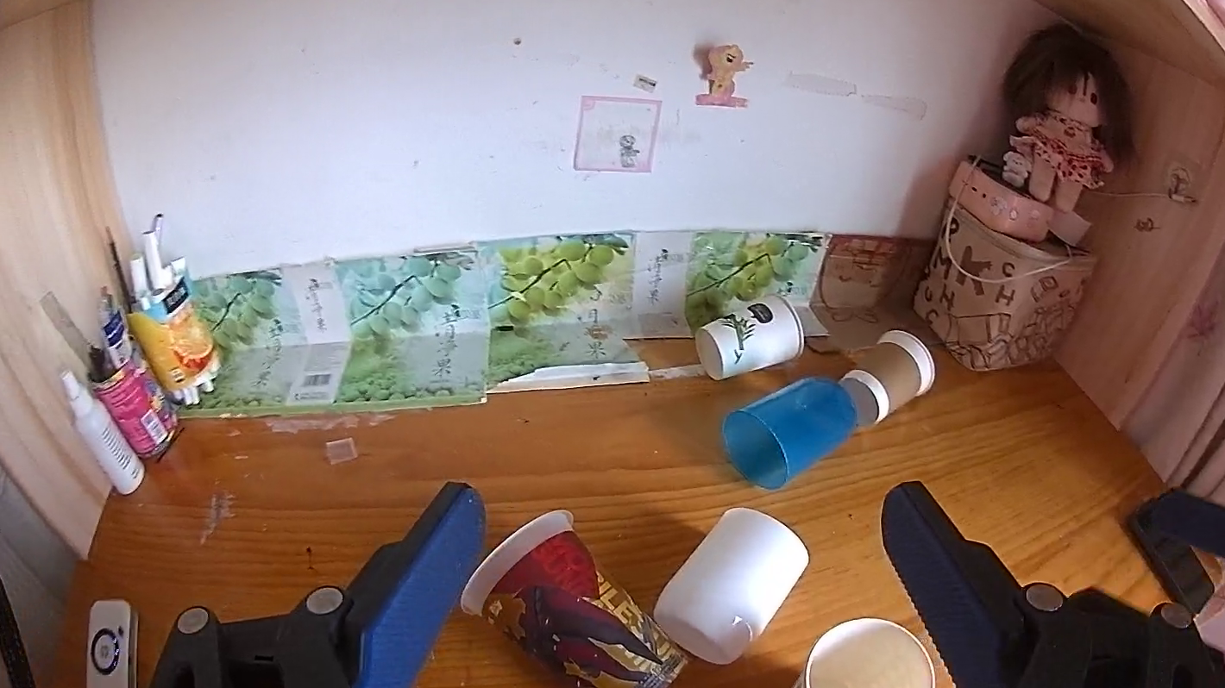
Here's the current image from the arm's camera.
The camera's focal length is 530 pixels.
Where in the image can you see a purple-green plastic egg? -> Can't see any purple-green plastic egg.
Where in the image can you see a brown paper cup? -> (893, 374)
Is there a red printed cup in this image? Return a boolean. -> True
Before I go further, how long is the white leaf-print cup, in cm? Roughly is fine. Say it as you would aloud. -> Ten centimetres.
